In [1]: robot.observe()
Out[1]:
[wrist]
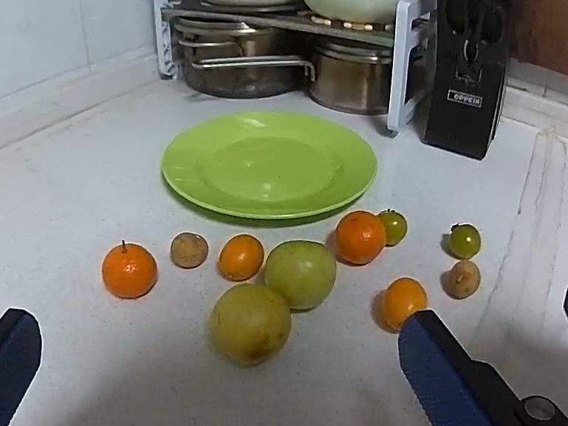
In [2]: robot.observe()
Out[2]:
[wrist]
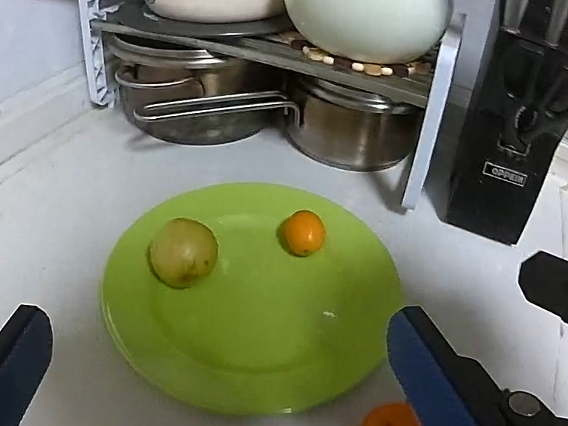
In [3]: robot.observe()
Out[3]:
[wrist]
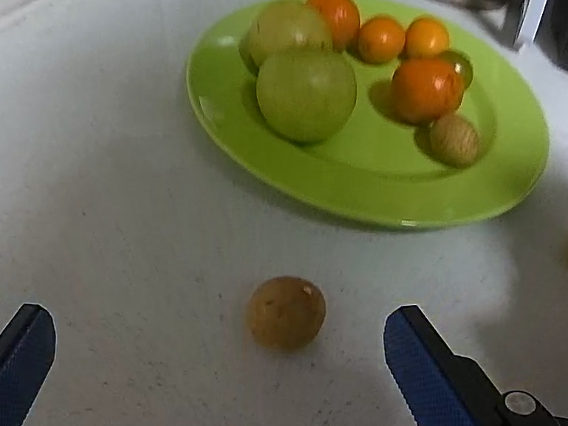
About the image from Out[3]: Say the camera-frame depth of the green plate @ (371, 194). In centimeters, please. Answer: 19.3 centimetres
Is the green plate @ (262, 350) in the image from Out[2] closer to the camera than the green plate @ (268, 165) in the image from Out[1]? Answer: yes
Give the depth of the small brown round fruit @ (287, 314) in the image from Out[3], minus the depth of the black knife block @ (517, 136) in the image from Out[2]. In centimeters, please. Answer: -17.5 centimetres
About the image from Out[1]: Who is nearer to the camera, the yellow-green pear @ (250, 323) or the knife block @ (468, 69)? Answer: the yellow-green pear
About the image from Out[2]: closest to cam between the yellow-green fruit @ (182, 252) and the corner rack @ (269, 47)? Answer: the yellow-green fruit
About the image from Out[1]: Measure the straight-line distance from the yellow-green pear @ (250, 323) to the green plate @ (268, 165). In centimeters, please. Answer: 24.7 centimetres
